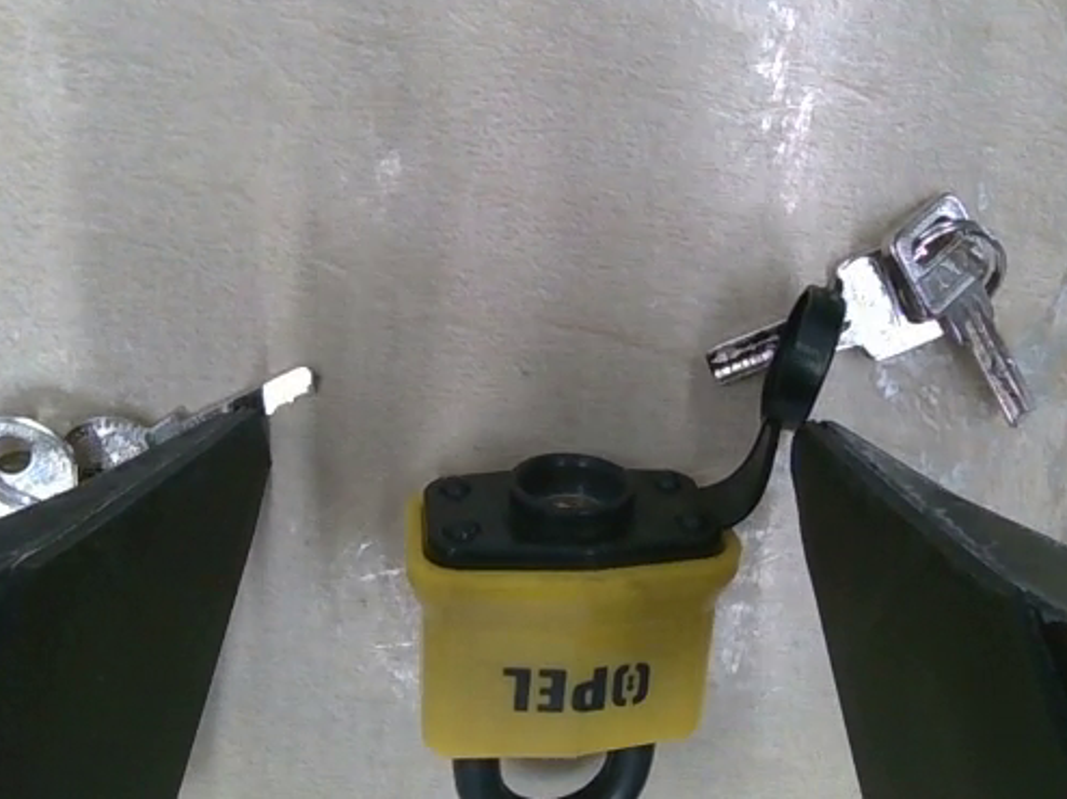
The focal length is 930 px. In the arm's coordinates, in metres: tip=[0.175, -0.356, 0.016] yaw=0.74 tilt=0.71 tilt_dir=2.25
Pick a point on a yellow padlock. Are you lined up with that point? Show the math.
Yellow padlock: pixel (575, 549)
Going straight down, the gripper lands at: (523, 441)
Offset right in the image ~ 0.008 m
Offset up in the image ~ -0.011 m
Image right, in the arm's axes = (cos(yaw), sin(yaw)) = (cos(0.74), sin(0.74)) = (0.738, 0.674)
Image up, in the arm's axes = (-sin(yaw), cos(yaw)) = (-0.674, 0.738)
Move = offset right * image right + offset up * image up = 0.008 * (0.738, 0.674) + (-0.011) * (-0.674, 0.738) = (0.013, -0.003) m
Target = tip + move = (0.175, -0.356) + (0.013, -0.003) = (0.188, -0.359) m
Distance to move = sqrt(0.013**2 + (-0.003)**2) = 0.013 m
Lined up (within 0.02 m)? 0.013 < 0.02, so yes
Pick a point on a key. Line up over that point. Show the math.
Key: pixel (944, 249)
Going straight down, the gripper lands at: (523, 441)
Offset right in the image ~ 0.070 m
Offset up in the image ~ 0.031 m
Image right, in the arm's axes = (cos(yaw), sin(yaw)) = (cos(0.74), sin(0.74)) = (0.738, 0.674)
Image up, in the arm's axes = (-sin(yaw), cos(yaw)) = (-0.674, 0.738)
Move = offset right * image right + offset up * image up = 0.070 * (0.738, 0.674) + 0.031 * (-0.674, 0.738) = (0.031, 0.070) m
Target = tip + move = (0.175, -0.356) + (0.031, 0.070) = (0.206, -0.286) m
Distance to move = sqrt(0.031**2 + 0.070**2) = 0.077 m
Lined up already (within 0.02 m)? 0.077 >= 0.02, so no
